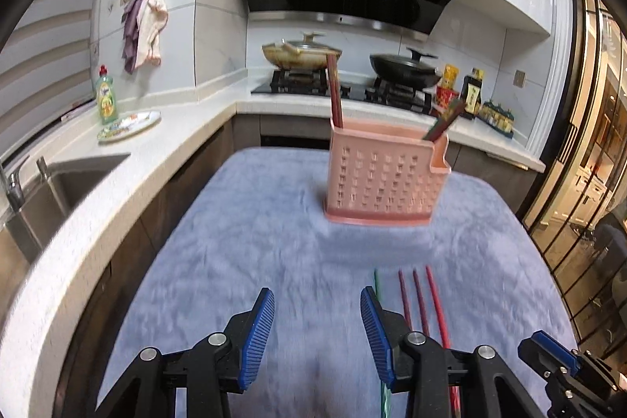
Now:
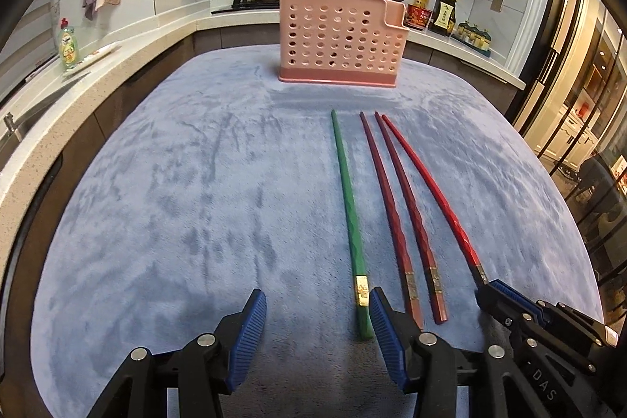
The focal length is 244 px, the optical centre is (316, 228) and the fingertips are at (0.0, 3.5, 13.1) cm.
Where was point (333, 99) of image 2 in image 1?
[375, 252]
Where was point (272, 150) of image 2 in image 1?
[325, 321]
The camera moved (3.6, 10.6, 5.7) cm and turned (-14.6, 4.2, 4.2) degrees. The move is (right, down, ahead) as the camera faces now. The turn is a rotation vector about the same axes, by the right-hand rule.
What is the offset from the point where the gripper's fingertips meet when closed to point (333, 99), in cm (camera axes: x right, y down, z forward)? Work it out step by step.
Same point in image 1: (375, 252)
Lens distortion: too large to triangulate
Depth by eye ≈ 28.0 cm
Right of the camera ≈ 2.2 cm
Down from the camera ≈ -16.6 cm
Offset = (right, down, depth) - fingertips = (2.2, -16.6, 28.0) - (0.0, 3.5, 13.1) = (2.2, -20.1, 14.9) cm
Would closing now pinch that exact spot? no
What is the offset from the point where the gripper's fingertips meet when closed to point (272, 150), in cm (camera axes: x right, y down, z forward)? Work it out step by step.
Same point in image 1: (325, 321)
Lens distortion: too large to triangulate
Depth by eye ≈ 21.4 cm
Right of the camera ≈ -4.0 cm
Down from the camera ≈ -7.2 cm
Offset = (right, down, depth) - fingertips = (-4.0, -7.2, 21.4) - (0.0, 3.5, 13.1) = (-4.0, -10.7, 8.3) cm
Would closing now pinch that exact spot? no
